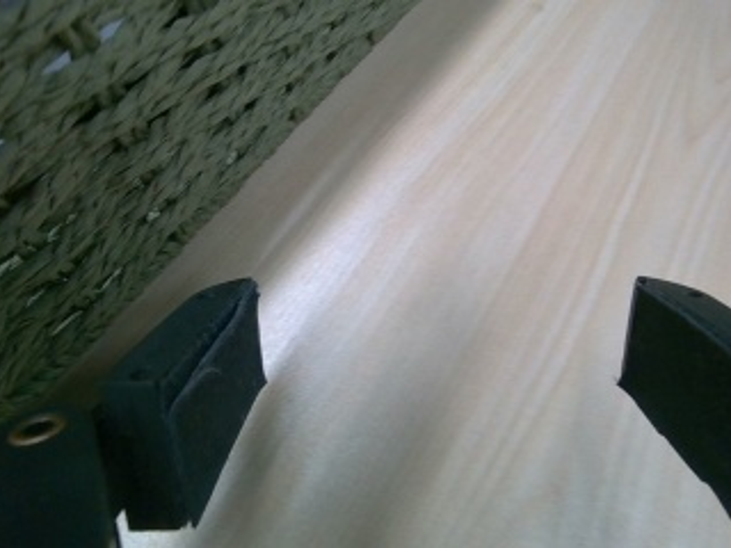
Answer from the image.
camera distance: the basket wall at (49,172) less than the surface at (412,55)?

yes

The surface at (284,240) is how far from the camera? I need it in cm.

roughly 14.3 centimetres

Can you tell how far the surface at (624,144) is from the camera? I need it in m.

roughly 0.175 metres

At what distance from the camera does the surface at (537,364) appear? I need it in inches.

roughly 5.4 inches

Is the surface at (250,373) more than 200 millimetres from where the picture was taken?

no

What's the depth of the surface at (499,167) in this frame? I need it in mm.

roughly 164 millimetres

